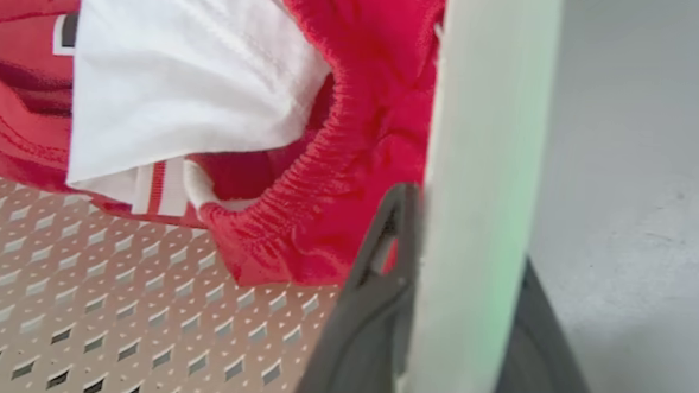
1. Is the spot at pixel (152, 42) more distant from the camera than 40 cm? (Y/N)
N
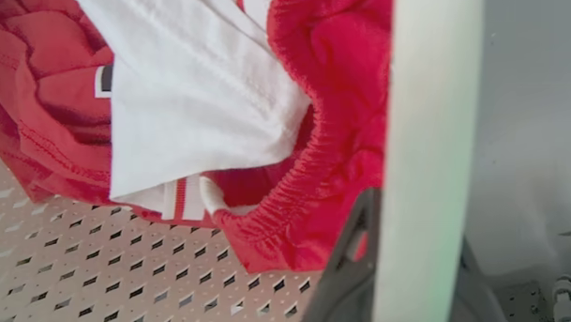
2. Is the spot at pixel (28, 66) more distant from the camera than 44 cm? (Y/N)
N
